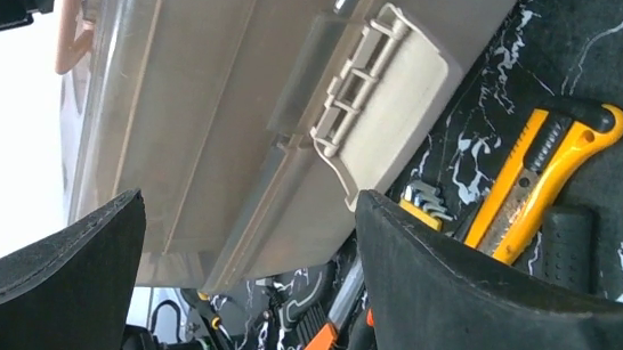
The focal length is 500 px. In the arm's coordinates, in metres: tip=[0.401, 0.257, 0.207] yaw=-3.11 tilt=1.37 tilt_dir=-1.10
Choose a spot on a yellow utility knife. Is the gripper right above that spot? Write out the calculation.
Yellow utility knife: pixel (547, 169)
Where the gripper would land: (604, 206)
Error right in the picture ≈ -0.014 m
Error up in the picture ≈ 0.018 m
Picture right, in the arm's axes = (cos(yaw), sin(yaw)) = (cos(-3.11), sin(-3.11)) = (-1.000, -0.032)
Picture up, in the arm's axes = (-sin(yaw), cos(yaw)) = (0.032, -1.000)
Move = error right × picture right + error up × picture up = -0.014 × (-1.000, -0.032) + 0.018 × (0.032, -1.000) = (0.015, -0.018) m
New position = tip + move = (0.401, 0.257) + (0.015, -0.018) = (0.416, 0.239) m
Length of the move = √(0.015² + (-0.018)²) = 0.023 m
Lined up (within 0.02 m)? 0.023 ≥ 0.02, so no
